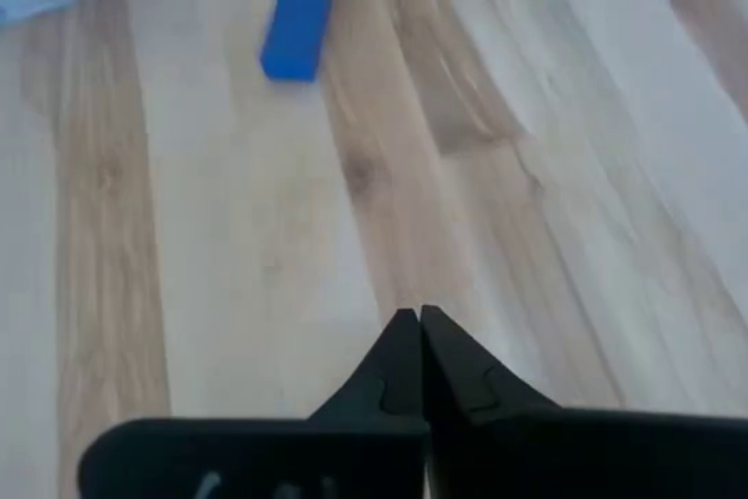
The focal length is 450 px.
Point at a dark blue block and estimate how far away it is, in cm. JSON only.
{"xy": [290, 53], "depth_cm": 20.5}
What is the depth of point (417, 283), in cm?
17.9
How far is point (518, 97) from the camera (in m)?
0.205
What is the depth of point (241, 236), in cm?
19.2
